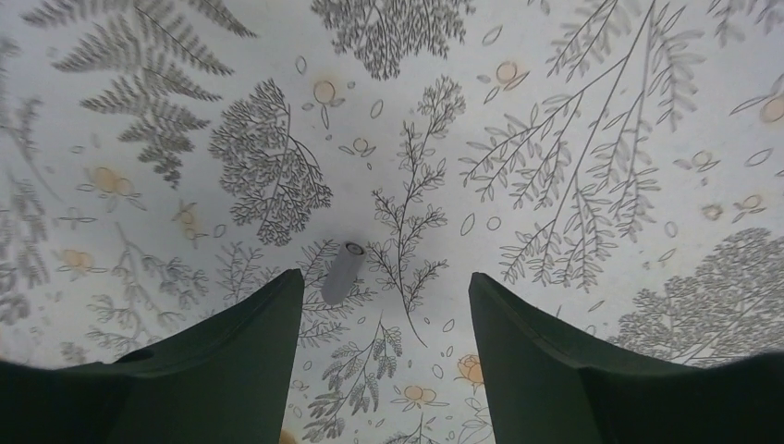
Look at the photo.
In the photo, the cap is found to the left of the gripper.
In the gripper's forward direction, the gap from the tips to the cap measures 2.2 cm.
